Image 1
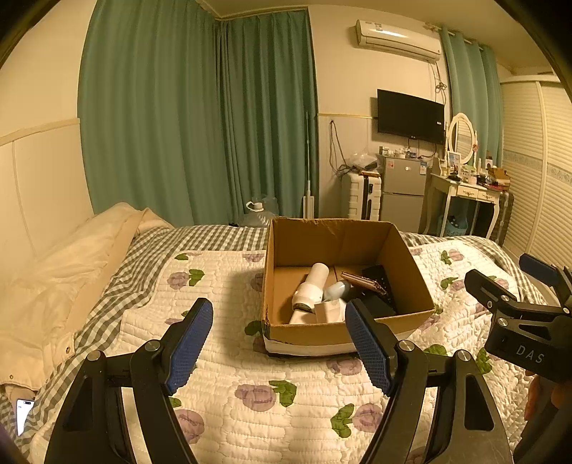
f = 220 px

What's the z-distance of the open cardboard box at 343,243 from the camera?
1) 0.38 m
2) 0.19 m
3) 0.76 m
1
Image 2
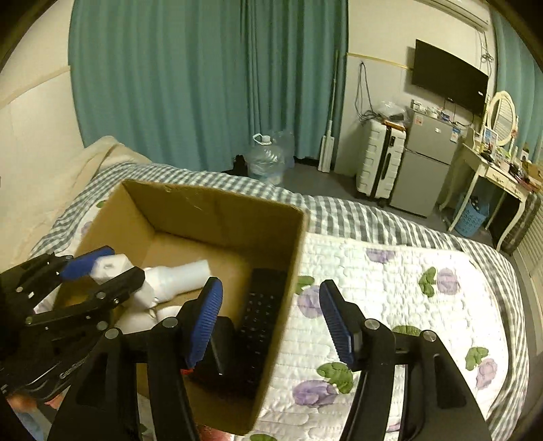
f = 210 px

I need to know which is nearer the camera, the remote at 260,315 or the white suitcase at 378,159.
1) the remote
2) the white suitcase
1
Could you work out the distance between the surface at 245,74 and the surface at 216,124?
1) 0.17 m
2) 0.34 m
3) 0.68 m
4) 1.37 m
3
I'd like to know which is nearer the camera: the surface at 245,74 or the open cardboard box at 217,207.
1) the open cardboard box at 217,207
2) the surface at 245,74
1
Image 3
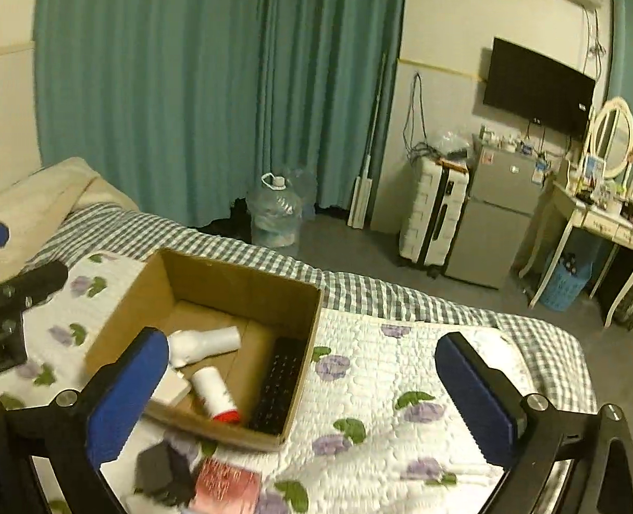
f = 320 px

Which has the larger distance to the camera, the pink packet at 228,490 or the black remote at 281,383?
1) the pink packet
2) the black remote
2
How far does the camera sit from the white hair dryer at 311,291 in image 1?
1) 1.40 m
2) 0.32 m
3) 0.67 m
2
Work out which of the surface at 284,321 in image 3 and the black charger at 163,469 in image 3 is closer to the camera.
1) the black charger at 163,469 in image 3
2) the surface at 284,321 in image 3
1
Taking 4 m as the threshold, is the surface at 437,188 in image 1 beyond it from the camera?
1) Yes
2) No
2
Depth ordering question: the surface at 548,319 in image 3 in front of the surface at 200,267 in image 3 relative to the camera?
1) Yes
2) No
2
